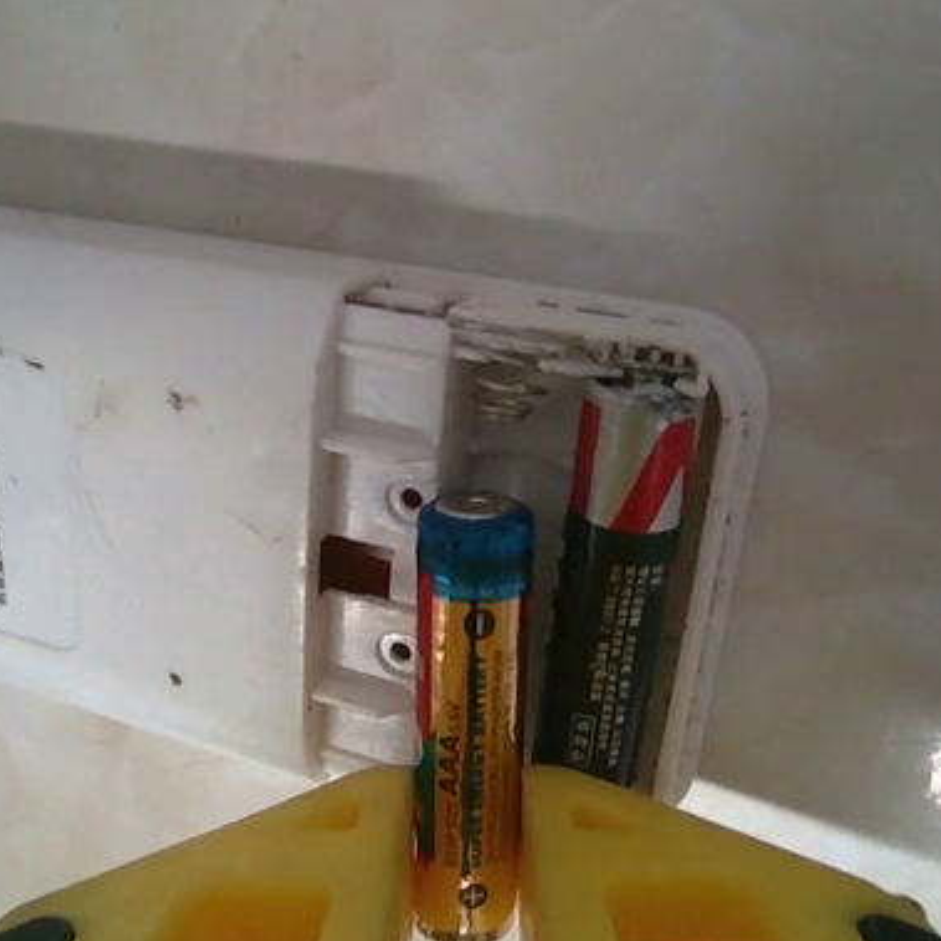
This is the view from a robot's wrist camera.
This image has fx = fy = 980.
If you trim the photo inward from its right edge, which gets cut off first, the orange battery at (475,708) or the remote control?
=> The orange battery.
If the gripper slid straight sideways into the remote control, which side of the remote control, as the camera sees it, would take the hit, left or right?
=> Right.
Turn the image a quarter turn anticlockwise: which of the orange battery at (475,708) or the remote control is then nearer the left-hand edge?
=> The remote control.
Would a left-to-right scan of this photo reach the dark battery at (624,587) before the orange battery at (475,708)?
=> No.
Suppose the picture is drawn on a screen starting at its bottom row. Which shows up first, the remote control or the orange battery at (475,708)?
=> The orange battery.
